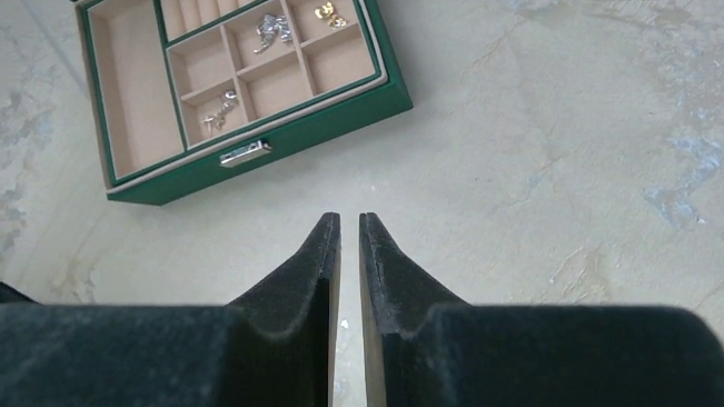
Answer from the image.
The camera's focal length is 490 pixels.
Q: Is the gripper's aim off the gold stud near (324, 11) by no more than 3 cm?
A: No
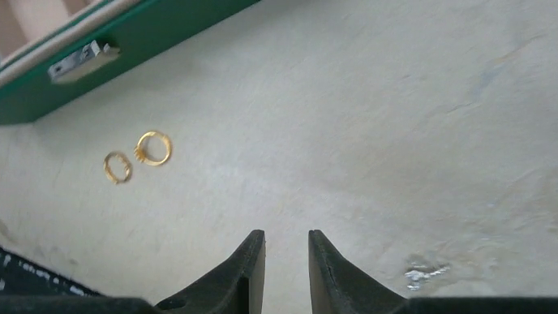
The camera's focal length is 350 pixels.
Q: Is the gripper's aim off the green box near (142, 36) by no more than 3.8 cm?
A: No
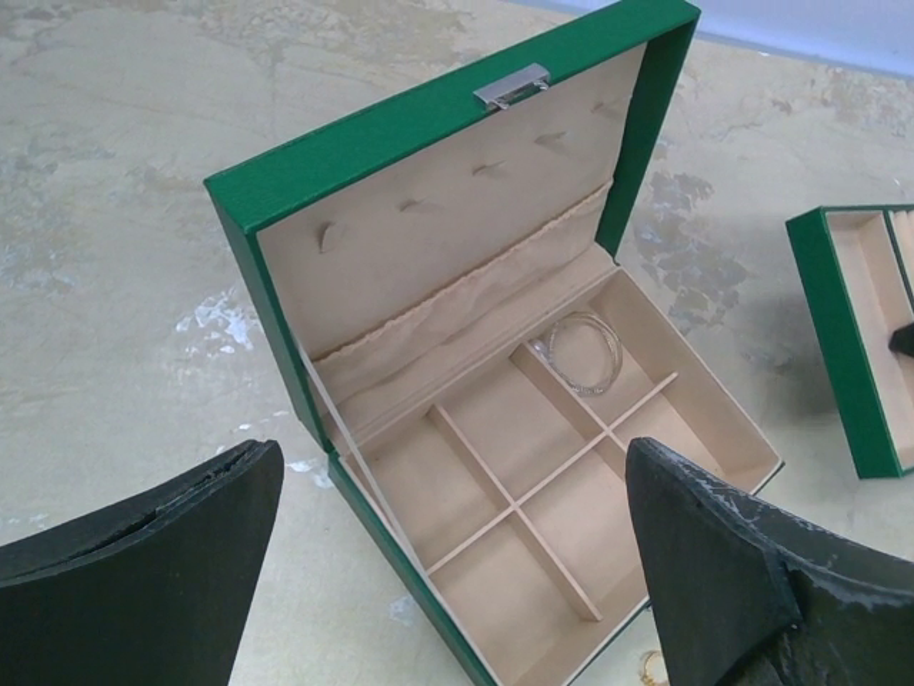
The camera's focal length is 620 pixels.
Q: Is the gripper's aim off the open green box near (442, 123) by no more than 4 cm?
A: Yes
